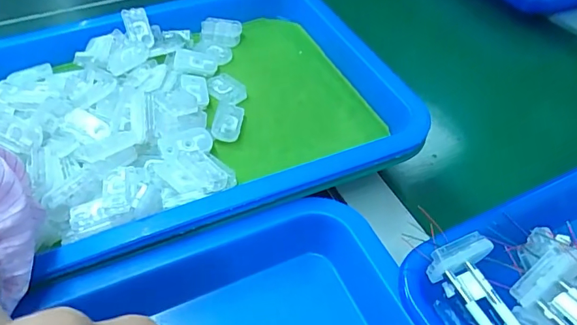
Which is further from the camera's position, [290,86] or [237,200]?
[290,86]

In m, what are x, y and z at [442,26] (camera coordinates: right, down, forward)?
(0.332, -0.293, 0.981)

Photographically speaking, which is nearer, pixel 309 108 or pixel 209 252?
pixel 209 252

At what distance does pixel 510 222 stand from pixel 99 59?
343mm

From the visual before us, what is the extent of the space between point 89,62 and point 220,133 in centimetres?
14.5

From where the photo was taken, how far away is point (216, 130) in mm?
341

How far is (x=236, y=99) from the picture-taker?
14.63 inches

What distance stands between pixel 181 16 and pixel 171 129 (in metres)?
0.15

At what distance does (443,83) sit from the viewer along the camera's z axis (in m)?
1.12

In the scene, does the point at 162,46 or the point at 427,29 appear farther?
the point at 427,29

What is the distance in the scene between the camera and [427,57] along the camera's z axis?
1089 mm

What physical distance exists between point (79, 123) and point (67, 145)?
0.02m

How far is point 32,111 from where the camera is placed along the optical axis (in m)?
0.34

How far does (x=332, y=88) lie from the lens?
0.39 m

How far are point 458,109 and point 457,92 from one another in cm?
5.2

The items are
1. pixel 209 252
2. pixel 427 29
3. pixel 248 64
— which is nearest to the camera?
pixel 209 252

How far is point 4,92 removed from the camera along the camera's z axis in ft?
1.19

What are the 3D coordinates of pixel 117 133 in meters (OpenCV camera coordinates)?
(-0.124, -0.021, 0.330)

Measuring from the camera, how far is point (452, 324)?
9.86 inches

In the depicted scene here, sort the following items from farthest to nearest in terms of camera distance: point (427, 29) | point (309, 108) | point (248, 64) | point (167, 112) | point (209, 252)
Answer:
point (427, 29), point (248, 64), point (309, 108), point (167, 112), point (209, 252)

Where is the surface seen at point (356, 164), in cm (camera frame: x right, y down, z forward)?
(4.4, 0.1, 29.4)

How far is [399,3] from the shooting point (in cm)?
93.3

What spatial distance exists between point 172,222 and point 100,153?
0.275 ft
